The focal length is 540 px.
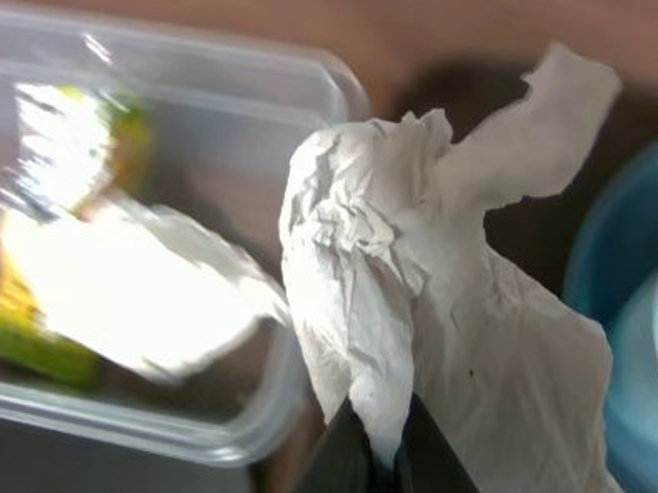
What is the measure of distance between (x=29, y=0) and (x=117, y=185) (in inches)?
7.37

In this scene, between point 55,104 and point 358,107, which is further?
point 55,104

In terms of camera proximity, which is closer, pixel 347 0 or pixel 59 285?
pixel 59 285

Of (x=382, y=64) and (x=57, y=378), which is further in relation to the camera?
(x=382, y=64)

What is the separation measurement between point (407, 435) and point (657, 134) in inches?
10.25

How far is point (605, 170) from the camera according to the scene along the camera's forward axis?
0.261 meters

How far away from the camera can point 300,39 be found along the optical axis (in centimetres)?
30.8

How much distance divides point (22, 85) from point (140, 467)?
0.175 metres

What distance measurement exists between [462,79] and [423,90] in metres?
0.022

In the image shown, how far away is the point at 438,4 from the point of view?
1.004ft

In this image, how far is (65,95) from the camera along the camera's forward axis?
24.1cm

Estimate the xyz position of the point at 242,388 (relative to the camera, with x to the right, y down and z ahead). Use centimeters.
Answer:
(-3.8, 6.3, 24.7)

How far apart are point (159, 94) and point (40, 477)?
17.0 cm

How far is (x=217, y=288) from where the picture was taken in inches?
8.97

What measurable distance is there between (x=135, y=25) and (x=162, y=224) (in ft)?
0.509

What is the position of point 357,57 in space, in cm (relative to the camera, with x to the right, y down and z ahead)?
(1.6, -10.6, 30.0)

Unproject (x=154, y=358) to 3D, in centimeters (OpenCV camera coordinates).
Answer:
(-7.1, 4.6, 23.2)

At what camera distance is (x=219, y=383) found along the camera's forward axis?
0.817 ft

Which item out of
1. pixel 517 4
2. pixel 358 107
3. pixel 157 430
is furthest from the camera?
pixel 517 4

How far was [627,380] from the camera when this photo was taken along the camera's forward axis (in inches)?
7.18

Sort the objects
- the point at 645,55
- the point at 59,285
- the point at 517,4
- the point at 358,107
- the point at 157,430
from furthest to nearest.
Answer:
the point at 517,4 > the point at 645,55 > the point at 59,285 > the point at 358,107 > the point at 157,430

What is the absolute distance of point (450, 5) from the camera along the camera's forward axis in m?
0.305

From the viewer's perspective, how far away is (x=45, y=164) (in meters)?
0.242
